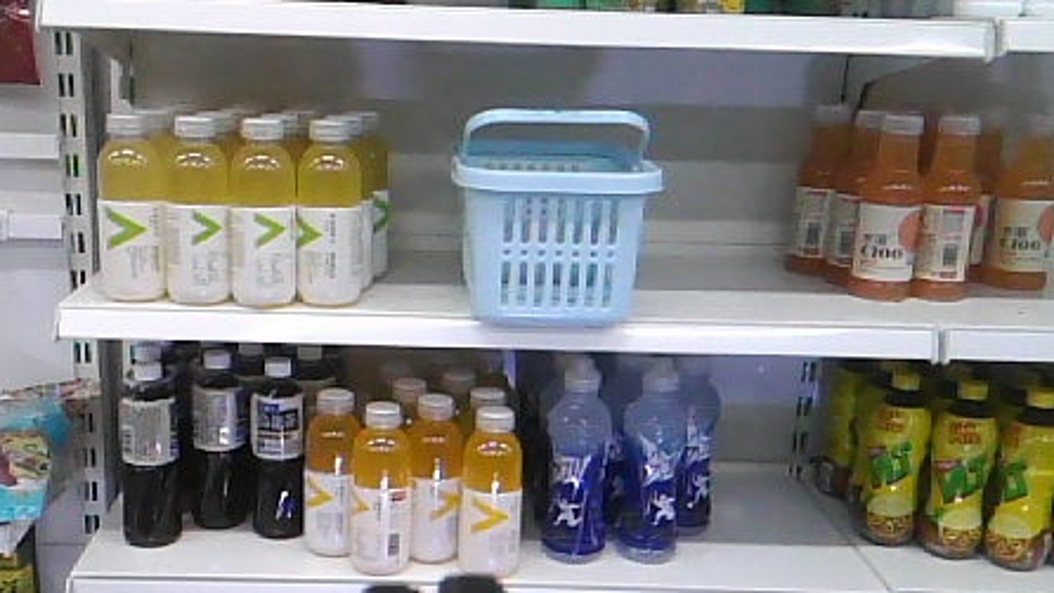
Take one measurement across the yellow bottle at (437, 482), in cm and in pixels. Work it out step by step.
True size ≈ 18.7 cm
Opposite edges: (436, 393), (439, 560)
Apparent size = √((439 − 436)² + (560 − 393)²) = 167 px
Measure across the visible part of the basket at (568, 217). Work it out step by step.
True size ≈ 16.7 cm
Opposite edges: (464, 217), (641, 217)
Apparent size = 641 − 464 = 177 px
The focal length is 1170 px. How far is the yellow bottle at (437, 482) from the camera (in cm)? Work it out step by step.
Depth = focal length × true size / apparent size = 1170 × 18.7 / 167 = 131.0 cm
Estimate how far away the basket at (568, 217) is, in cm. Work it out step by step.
Depth = focal length × true size / apparent size = 1170 × 16.7 / 177 = 110.4 cm
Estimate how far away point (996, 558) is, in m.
1.334
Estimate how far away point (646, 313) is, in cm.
120.9
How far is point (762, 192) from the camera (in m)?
1.482
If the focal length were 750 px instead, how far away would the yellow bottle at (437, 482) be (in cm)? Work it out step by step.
Depth = focal length × true size / apparent size = 750 × 18.7 / 167 = 84.0 cm
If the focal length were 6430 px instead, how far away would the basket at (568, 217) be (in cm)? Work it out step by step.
Depth = focal length × true size / apparent size = 6430 × 16.7 / 177 = 606.7 cm
